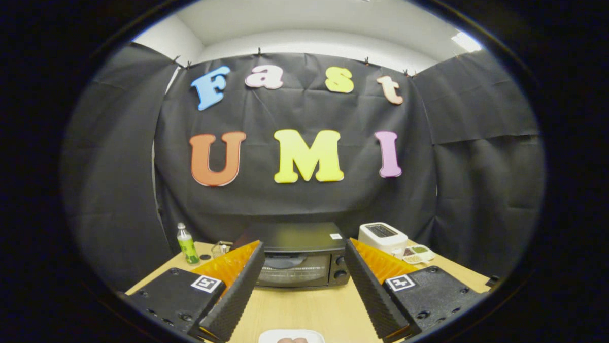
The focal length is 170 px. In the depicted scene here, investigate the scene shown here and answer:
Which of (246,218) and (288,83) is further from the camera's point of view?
(288,83)

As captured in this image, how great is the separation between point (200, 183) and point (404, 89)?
1597 mm

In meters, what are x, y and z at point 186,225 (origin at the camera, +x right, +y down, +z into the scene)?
(-0.644, 0.324, 0.689)

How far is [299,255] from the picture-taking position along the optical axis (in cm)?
34.8

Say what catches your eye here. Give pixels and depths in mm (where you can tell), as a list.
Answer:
- table (300, 307)
- toaster oven (295, 259): 333 mm

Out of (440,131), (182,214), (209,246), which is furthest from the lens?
(440,131)

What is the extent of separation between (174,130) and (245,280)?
1.051 meters

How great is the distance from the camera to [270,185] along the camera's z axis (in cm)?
78.0

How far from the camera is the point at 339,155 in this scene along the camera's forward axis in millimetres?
853

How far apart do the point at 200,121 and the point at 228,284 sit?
101.2 cm

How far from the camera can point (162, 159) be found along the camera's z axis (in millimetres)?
682

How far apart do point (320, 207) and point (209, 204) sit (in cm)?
55.0

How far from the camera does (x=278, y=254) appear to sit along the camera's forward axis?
13.59 inches

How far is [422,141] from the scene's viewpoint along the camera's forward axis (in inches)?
36.29

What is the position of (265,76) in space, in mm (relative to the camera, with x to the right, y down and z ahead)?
(-245, -704, 883)

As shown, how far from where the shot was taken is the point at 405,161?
0.888 m

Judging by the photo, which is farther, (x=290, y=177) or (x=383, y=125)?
(x=383, y=125)

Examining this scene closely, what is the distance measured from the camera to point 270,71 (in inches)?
35.08
